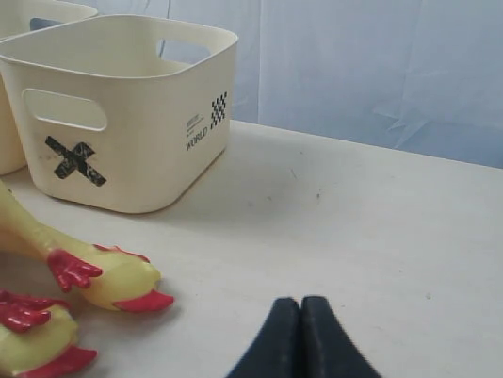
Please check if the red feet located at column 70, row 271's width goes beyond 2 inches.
no
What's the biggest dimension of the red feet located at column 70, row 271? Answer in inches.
close to 1.3 inches
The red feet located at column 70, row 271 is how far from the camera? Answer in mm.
I'd say 308 millimetres.
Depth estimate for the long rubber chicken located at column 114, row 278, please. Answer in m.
The camera is 0.330 metres from the long rubber chicken located at column 114, row 278.
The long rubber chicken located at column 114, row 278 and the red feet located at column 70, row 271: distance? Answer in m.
~0.031 metres
